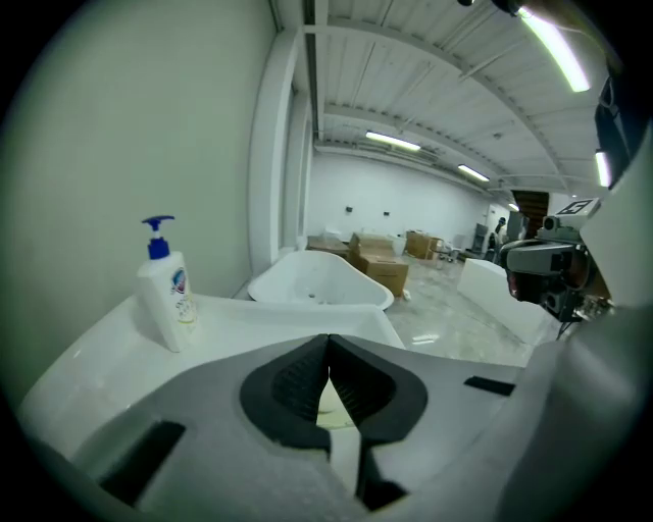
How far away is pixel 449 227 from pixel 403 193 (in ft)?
7.26

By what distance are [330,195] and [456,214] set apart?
4.59m

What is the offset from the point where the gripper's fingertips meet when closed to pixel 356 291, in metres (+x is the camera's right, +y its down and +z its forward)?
(0.225, 0.196, 1.014)

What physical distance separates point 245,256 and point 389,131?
363.3cm

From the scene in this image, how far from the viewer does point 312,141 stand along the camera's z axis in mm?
3447

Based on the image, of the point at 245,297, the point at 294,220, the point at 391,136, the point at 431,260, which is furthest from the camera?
the point at 431,260

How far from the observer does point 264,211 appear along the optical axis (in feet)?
3.39

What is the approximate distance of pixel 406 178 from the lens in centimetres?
423.3

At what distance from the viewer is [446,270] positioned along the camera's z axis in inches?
130.37

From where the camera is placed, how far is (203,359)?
0.18 metres

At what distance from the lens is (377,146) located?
11.780ft

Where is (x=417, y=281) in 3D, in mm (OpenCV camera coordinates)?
(1740, 454, 2632)

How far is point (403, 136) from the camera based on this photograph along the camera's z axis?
8.752 ft

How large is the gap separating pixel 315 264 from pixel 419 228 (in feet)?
14.97

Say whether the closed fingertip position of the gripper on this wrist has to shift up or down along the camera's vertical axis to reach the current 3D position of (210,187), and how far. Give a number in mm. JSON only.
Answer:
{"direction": "up", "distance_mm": 378}

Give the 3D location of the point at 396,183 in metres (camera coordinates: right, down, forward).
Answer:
(2.225, -2.358, 4.305)

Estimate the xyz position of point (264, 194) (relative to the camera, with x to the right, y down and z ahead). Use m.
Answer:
(-0.425, -0.448, 0.994)

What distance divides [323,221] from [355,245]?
274.0 cm

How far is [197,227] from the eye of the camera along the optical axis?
0.53 m

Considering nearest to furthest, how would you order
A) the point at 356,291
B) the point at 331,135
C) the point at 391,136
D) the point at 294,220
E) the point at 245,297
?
1. the point at 245,297
2. the point at 356,291
3. the point at 294,220
4. the point at 391,136
5. the point at 331,135

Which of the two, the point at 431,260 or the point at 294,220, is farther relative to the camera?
the point at 431,260

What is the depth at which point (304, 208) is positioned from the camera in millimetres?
3028

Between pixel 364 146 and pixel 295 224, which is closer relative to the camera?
pixel 295 224

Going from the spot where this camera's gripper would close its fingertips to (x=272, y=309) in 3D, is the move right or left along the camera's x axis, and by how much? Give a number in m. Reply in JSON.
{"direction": "left", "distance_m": 0.114}

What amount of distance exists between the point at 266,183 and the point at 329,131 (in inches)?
140.20

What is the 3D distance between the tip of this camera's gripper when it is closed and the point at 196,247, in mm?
696

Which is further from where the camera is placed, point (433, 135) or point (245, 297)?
point (433, 135)
